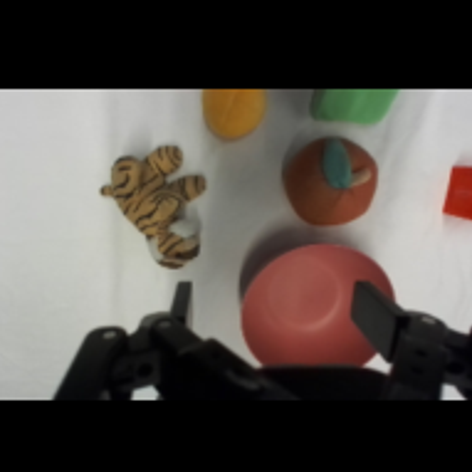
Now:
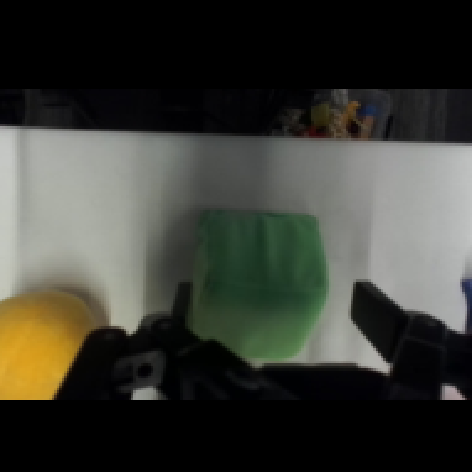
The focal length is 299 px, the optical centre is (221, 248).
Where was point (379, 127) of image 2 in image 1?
out of view
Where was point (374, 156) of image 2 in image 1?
out of view
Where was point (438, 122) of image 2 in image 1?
out of view
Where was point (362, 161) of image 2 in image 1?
out of view
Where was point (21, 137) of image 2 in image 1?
out of view
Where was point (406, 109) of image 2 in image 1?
out of view
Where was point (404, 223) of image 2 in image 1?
out of view
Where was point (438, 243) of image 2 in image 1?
out of view
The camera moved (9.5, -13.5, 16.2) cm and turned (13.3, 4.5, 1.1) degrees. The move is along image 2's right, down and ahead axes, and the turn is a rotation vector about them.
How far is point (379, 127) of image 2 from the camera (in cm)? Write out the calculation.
Match in image 1: out of view, so can't triangulate
Estimated depth ≈ 132.5 cm
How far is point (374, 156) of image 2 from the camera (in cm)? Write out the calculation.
Match in image 1: out of view, so can't triangulate
Estimated depth ≈ 21.4 cm
